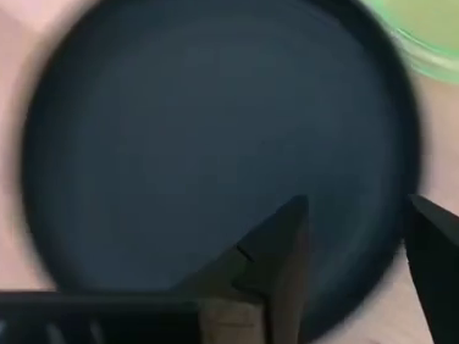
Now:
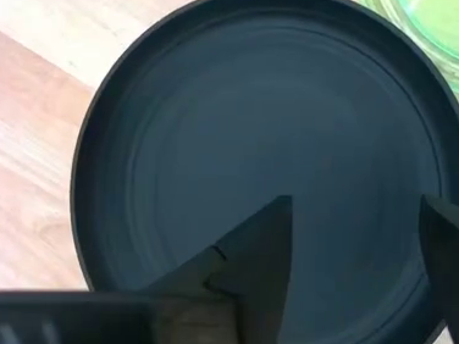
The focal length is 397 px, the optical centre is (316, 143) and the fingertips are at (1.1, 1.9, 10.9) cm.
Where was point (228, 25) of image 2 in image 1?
out of view
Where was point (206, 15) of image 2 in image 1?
out of view
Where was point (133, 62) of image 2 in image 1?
[97, 16]
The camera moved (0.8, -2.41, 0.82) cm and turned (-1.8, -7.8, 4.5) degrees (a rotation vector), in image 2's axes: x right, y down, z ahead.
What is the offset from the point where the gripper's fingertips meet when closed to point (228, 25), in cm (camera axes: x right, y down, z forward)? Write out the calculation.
Same point in image 1: out of view, so can't triangulate
Depth ≈ 19.8 cm
Right of the camera = (x - centre x) × depth / focal length = (228 - 316) × 19.8 / 397 = -4.4 cm
Down from the camera = (y - centre y) × depth / focal length = (25 - 143) × 19.8 / 397 = -5.9 cm
Offset = (right, down, depth) - fingertips = (-4.4, -5.9, 19.8) - (1.1, 1.9, 10.9) = (-5.5, -7.8, 8.9) cm
Would the fingertips close on that exact spot? no
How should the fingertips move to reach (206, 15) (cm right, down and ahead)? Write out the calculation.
Same point in image 1: out of view, so can't triangulate
Depth ≈ 19.5 cm
Right of the camera = (x - centre x) × depth / focal length = (206 - 316) × 19.5 / 397 = -5.4 cm
Down from the camera = (y - centre y) × depth / focal length = (15 - 143) × 19.5 / 397 = -6.3 cm
Offset = (right, down, depth) - fingertips = (-5.4, -6.3, 19.5) - (1.1, 1.9, 10.9) = (-6.5, -8.2, 8.6) cm
Would the fingertips close on that exact spot? no
